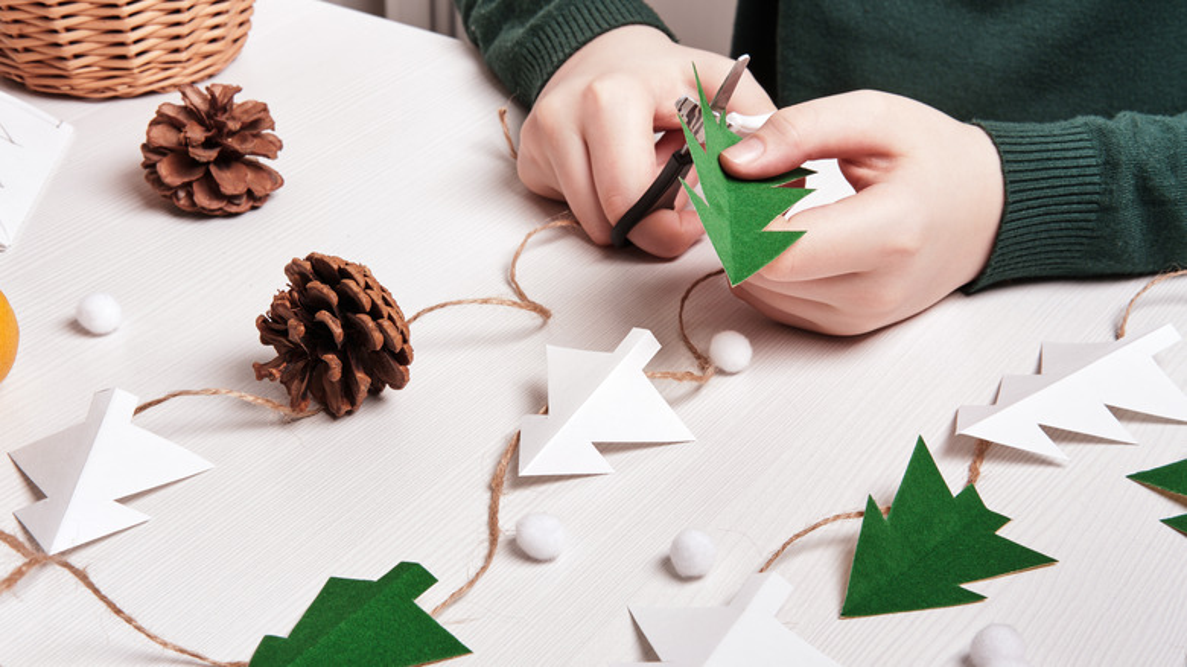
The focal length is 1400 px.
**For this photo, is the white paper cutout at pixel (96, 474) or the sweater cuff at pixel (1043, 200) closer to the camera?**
Pretty sure it's the white paper cutout.

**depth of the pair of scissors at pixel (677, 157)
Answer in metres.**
Looks like 0.68 m.

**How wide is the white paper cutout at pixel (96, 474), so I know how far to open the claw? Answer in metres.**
I'd estimate 0.07 m.

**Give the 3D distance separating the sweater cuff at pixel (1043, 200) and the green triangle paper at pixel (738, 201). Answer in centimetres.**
I'd say 20 cm.

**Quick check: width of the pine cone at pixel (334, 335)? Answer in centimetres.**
My estimate is 7 cm.

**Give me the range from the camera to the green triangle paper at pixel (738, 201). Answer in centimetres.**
I'd say 64 cm.

